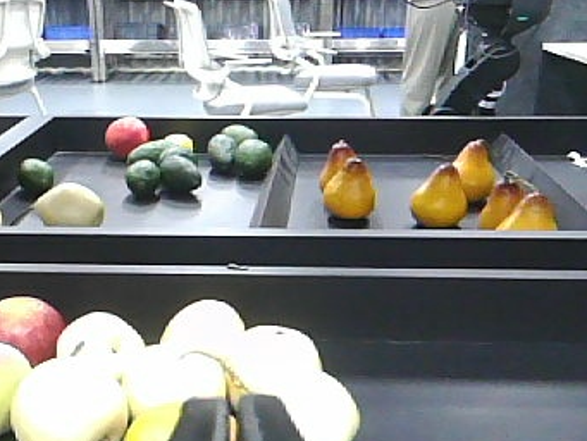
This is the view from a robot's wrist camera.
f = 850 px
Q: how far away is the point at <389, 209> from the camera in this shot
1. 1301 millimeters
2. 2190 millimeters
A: 1
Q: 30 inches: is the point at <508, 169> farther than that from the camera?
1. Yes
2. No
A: 1
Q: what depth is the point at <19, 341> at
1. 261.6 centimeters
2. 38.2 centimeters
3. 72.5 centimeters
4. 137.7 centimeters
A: 3
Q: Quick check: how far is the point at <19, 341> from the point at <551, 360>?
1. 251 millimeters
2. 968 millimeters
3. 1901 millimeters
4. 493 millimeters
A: 4
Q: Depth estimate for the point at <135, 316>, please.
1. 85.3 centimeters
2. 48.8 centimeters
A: 1
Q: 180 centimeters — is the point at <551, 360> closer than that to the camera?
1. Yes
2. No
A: 1
